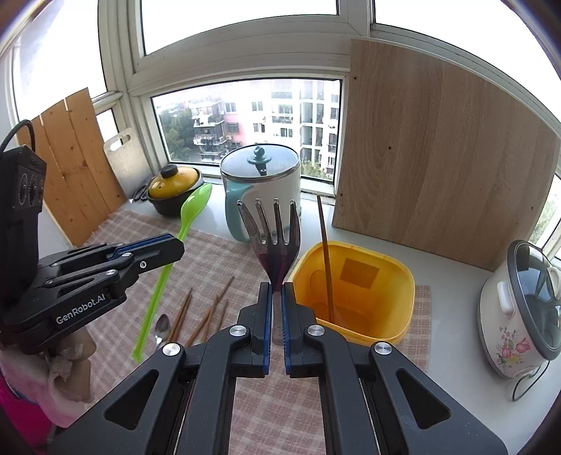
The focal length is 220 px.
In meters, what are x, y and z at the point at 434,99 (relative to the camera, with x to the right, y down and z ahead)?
(0.277, -0.234, 0.247)

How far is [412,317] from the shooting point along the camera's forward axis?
310 mm

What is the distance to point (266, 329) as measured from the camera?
83mm

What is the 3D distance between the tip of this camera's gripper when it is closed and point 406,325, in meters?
0.151

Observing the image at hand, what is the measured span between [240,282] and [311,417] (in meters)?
0.267

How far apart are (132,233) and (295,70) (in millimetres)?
579

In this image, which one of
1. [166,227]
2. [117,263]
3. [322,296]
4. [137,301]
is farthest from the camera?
[166,227]

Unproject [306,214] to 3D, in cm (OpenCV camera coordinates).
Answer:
(7.3, -4.5, 52.4)

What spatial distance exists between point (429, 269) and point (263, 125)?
54.6 cm

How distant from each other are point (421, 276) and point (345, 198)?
23.6 cm

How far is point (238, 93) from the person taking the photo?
48.7 cm

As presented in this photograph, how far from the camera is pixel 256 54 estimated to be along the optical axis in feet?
1.111

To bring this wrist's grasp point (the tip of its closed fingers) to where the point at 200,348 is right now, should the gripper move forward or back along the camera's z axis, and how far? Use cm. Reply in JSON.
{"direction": "back", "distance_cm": 5.7}

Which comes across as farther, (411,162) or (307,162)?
(307,162)

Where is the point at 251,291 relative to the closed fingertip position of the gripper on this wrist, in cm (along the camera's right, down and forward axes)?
(-4.6, 6.8, 24.9)

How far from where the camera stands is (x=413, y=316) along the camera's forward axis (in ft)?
1.018

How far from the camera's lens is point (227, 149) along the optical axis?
0.634 metres

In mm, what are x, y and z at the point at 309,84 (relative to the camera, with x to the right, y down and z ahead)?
(75, -345, 412)

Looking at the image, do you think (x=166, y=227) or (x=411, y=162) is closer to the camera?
(x=411, y=162)

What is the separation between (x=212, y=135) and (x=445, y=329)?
788 millimetres

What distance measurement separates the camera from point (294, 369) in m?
0.067

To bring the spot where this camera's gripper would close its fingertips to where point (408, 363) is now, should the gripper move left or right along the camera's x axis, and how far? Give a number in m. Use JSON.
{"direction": "right", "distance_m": 0.045}

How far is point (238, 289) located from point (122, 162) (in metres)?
0.601

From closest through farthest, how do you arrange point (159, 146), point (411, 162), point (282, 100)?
point (411, 162)
point (282, 100)
point (159, 146)

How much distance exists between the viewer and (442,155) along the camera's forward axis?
11.64 inches

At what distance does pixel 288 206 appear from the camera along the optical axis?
44.0 cm
